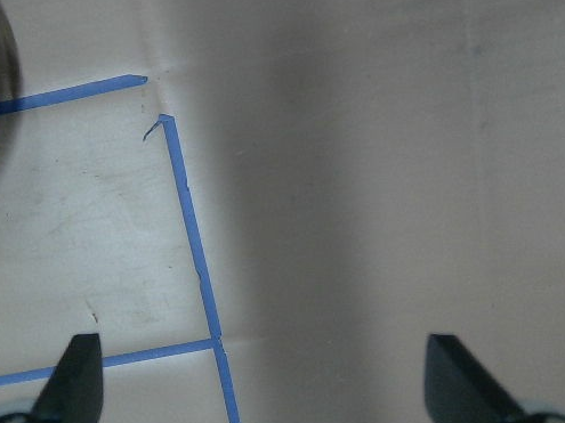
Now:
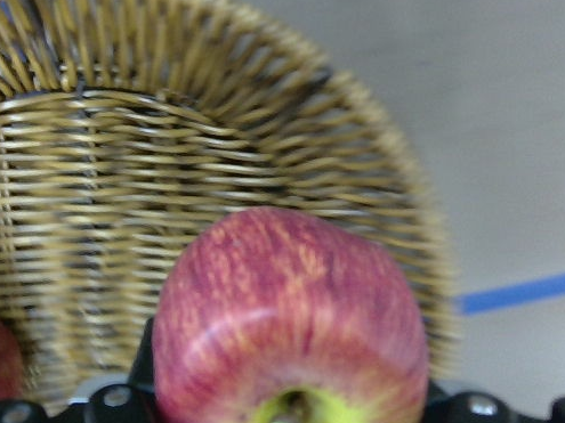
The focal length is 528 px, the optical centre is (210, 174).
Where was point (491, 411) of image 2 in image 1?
on the gripper
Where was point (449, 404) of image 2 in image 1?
on the gripper
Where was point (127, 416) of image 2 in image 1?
on the gripper
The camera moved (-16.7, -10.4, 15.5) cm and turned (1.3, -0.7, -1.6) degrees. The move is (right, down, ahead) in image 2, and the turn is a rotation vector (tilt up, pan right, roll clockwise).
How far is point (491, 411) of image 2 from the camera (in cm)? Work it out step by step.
Same point in image 1: it moves with the camera, so can't triangulate
Depth by eye ~ 10.5 cm
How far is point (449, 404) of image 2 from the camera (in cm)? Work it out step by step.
Same point in image 1: it moves with the camera, so can't triangulate
Depth by eye ~ 10.8 cm
